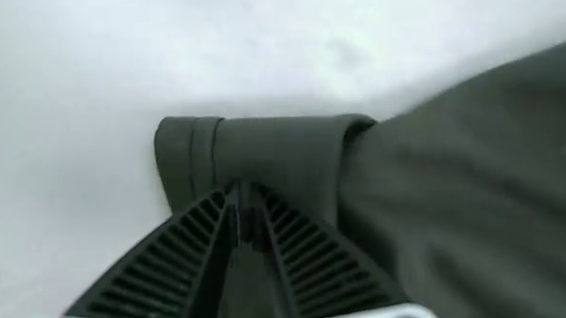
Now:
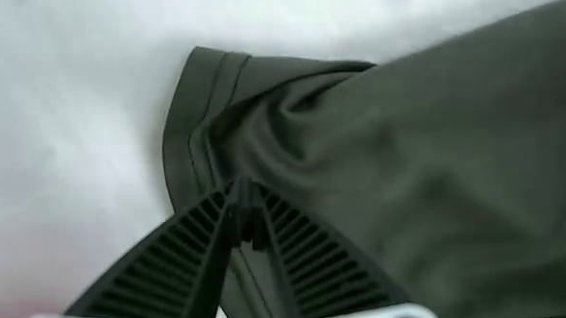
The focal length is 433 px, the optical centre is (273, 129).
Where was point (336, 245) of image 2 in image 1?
on the gripper
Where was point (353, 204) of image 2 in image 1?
hidden
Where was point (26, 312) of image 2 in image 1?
out of view
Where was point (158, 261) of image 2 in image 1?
on the gripper
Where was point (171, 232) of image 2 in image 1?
on the gripper
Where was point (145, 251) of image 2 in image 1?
on the gripper
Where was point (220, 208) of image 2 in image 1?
on the gripper
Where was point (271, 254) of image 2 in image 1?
on the gripper
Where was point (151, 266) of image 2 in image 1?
on the gripper
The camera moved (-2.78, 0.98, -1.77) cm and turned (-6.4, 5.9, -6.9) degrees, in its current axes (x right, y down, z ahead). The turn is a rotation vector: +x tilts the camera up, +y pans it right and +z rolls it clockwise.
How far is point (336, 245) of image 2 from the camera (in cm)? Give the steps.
Match in image 1: it moves with the camera, so can't triangulate
Estimated depth ≈ 9.8 cm
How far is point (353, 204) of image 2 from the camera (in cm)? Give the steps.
Match in image 1: hidden, so can't triangulate
Estimated depth ≈ 18.3 cm
